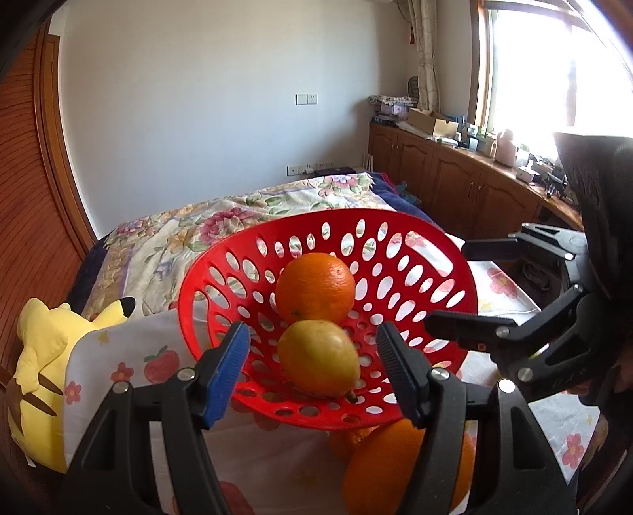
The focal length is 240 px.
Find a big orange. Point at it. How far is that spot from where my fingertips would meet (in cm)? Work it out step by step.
Where the fingertips would meet: at (314, 326), depth ≈ 13.1 cm
Big orange: at (315, 287), depth ≈ 21.0 cm
Forward = object depth − fingertip depth = 21.0 − 13.1 = 7.9 cm
Right of the fingertips ≈ 0.1 cm
Down from the fingertips ≈ -1.4 cm
Total distance = √(forward² + right² + down²) = √(7.9² + 0.1² + (-1.4)²) = 8.0 cm
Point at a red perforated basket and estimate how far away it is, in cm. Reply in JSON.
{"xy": [410, 270], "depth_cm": 25.4}
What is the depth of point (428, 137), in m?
1.34
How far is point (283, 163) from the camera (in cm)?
186.1
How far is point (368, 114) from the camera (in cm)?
180.4
